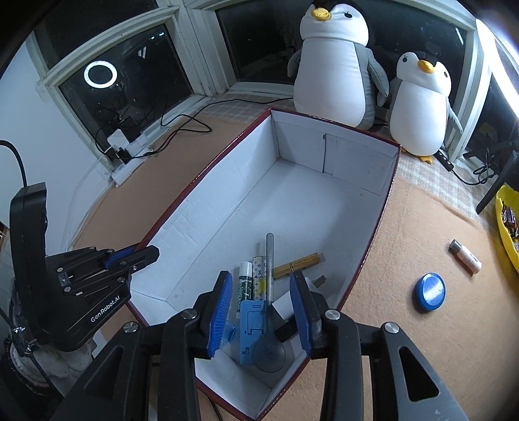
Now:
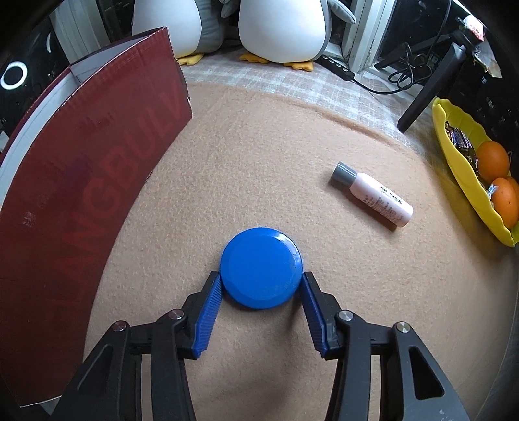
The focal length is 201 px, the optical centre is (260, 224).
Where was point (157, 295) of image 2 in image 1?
[379, 307]
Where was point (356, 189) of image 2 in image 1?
[460, 254]
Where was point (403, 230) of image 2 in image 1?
[475, 276]
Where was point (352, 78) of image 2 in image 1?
[452, 169]
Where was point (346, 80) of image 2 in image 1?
[449, 171]
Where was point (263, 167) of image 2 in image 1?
[424, 239]
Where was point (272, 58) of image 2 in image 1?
[411, 151]
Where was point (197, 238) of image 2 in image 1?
[400, 276]
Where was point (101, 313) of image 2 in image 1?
hidden
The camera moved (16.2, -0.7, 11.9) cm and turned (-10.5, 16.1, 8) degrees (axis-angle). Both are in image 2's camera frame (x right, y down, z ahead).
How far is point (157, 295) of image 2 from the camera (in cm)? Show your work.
In image 1: (379, 307)
Lens distortion: too large to triangulate
Depth by eye ≈ 12.0 cm
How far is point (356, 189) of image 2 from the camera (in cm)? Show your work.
In image 1: (460, 254)
Lens distortion: too large to triangulate
Depth by eye ≈ 13.5 cm
